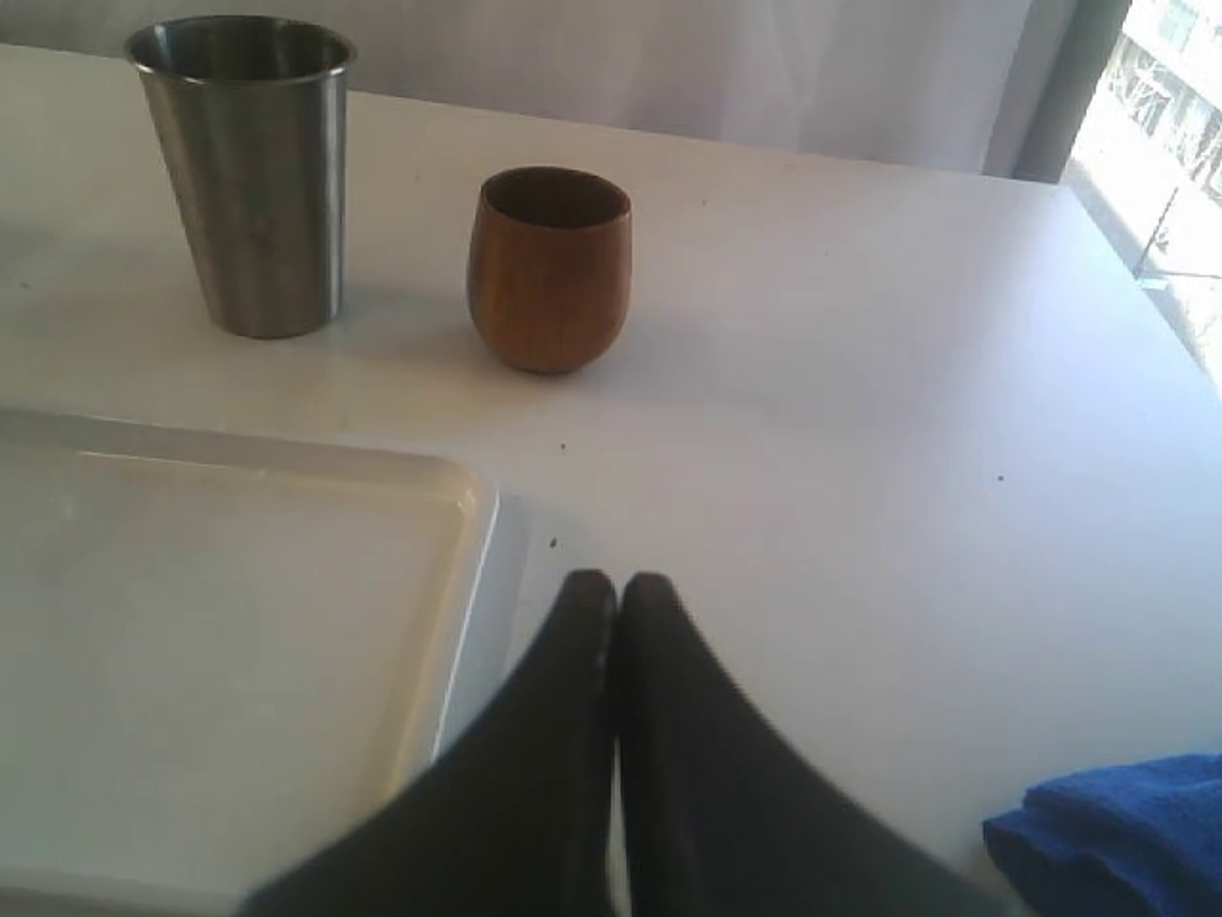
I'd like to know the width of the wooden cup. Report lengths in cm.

About 7.3 cm

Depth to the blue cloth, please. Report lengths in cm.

About 23.9 cm

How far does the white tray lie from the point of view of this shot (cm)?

About 36.1 cm

